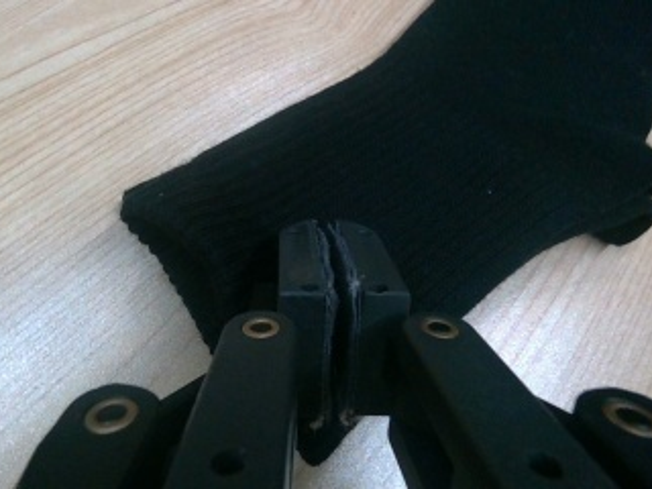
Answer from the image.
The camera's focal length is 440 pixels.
### distance camera the point at column 441, row 322
Answer in inches.
It's 3.0 inches away.

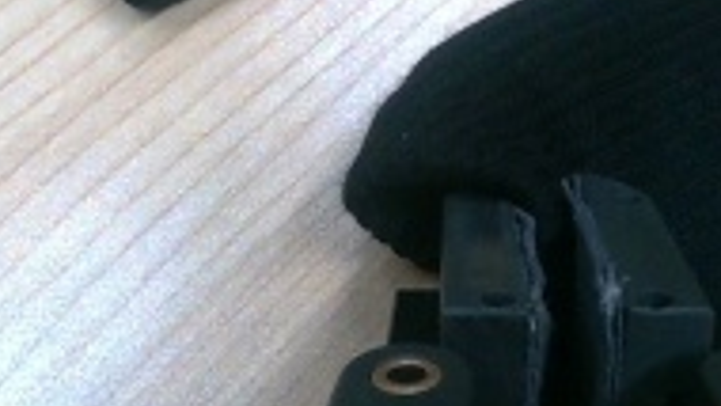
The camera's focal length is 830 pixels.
### distance camera the point at column 650, row 404
Answer in inches.
It's 2.9 inches away.

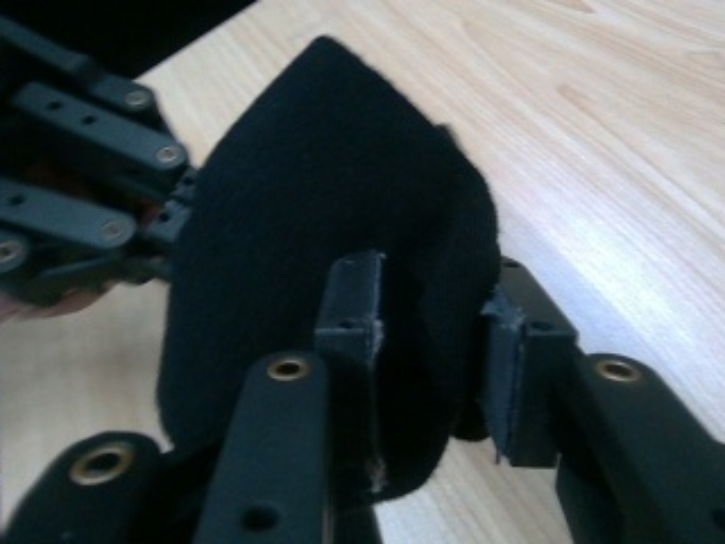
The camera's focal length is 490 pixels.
### distance camera the point at column 583, row 80
Answer in inches.
It's 10.1 inches away.

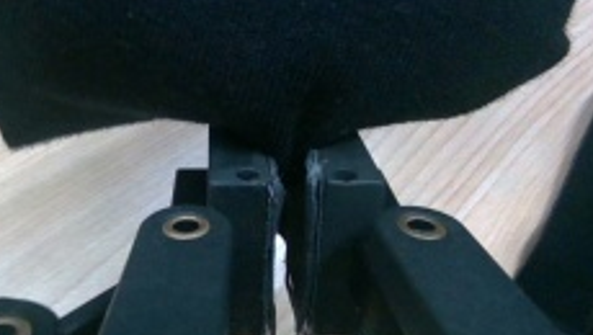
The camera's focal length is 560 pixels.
### distance camera the point at column 519, row 235
Answer in inches.
It's 8.3 inches away.

